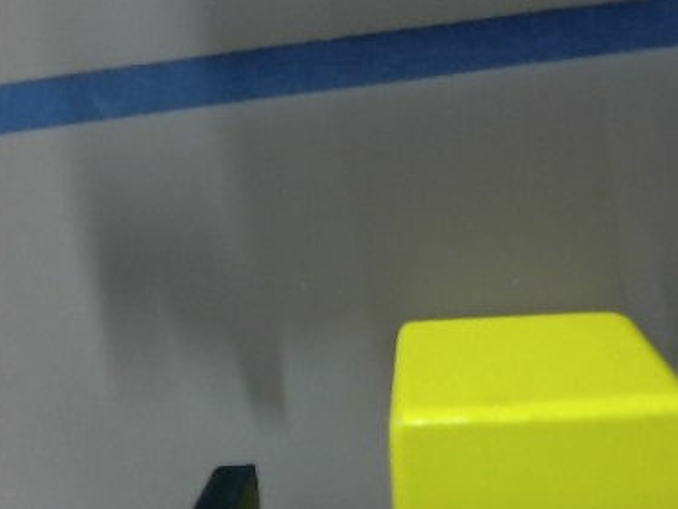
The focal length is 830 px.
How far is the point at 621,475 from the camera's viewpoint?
5.30 inches

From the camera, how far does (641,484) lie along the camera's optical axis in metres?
0.134

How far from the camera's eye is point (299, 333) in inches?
7.48

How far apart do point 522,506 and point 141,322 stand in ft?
0.316

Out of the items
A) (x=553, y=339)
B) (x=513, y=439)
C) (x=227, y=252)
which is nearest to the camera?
(x=513, y=439)

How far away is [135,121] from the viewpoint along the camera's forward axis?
7.20 inches

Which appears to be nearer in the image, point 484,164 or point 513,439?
point 513,439

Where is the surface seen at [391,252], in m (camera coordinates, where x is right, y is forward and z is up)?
(0.012, 0.184, 0.000)

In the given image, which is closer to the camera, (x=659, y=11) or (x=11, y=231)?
(x=659, y=11)

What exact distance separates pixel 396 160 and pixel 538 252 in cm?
3.7

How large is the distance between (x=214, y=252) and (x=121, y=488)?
6.1 cm

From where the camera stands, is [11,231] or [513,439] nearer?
[513,439]

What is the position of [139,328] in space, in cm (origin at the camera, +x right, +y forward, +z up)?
(-4.4, 19.3, -1.6)

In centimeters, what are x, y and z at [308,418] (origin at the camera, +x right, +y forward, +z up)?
(-0.7, 19.4, -3.7)

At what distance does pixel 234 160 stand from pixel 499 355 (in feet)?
0.231

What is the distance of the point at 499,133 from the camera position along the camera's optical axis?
6.90 inches

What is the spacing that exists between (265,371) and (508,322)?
0.185 feet

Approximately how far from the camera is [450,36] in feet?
0.564

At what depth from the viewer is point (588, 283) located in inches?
7.09

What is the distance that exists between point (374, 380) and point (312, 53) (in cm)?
7.4

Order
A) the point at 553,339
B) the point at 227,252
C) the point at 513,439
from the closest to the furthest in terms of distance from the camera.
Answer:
the point at 513,439, the point at 553,339, the point at 227,252

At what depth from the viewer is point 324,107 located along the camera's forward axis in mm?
178

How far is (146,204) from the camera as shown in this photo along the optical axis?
0.612 feet
